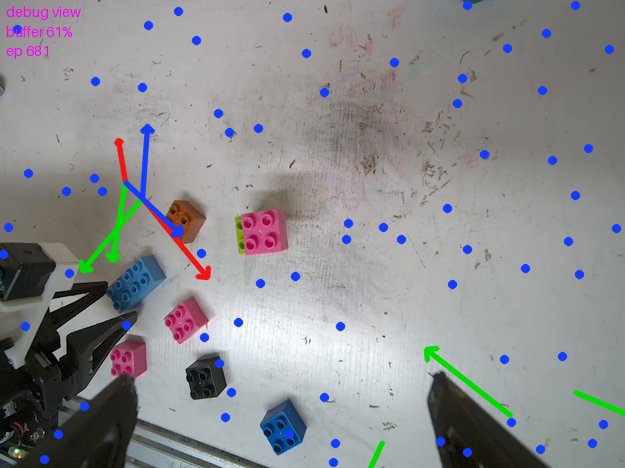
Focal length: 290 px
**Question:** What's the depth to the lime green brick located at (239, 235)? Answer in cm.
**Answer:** about 24.4 centimeters

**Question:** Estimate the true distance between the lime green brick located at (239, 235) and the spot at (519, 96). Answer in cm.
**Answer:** about 24.6 centimeters

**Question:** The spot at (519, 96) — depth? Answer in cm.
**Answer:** about 24.0 centimeters

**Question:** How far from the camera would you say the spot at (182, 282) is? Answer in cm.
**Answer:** about 30.4 centimeters

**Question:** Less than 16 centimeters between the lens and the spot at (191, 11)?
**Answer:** no

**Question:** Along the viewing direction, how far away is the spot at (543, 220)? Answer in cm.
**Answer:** about 24.1 centimeters

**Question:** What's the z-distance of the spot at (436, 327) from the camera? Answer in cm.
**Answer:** about 25.9 centimeters

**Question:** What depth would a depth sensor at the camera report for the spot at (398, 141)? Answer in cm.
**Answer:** about 25.7 centimeters

